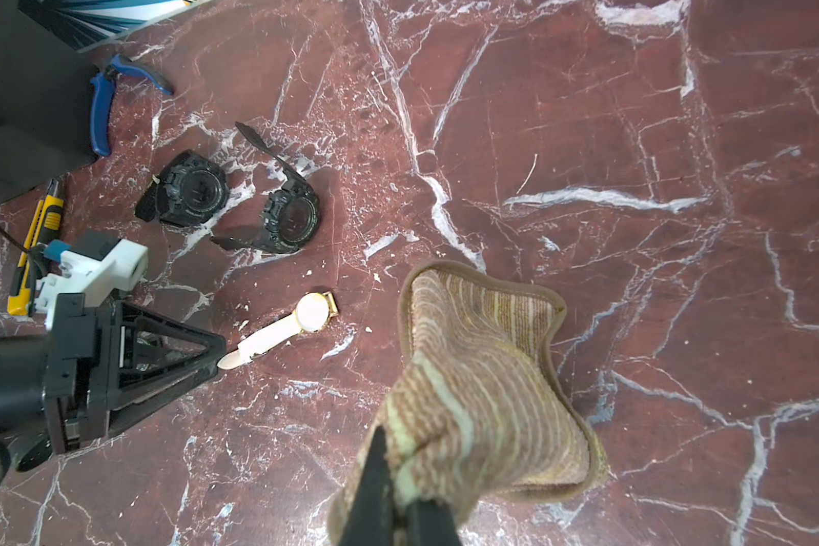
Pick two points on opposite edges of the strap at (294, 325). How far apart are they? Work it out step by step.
Actual size ≈ 10.6 cm
Edge pixels: (238, 366), (334, 297)
Apparent size = √((334 − 238)² + (366 − 297)²) = 118 px
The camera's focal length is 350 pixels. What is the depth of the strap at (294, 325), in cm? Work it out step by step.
Depth = focal length × actual size / apparent size = 350 × 10.6 / 118 = 31.4 cm
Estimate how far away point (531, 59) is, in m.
0.30
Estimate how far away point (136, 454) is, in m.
0.32
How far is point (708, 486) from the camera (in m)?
0.20
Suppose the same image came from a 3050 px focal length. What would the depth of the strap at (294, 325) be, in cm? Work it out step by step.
Depth = focal length × actual size / apparent size = 3050 × 10.6 / 118 = 274.0 cm
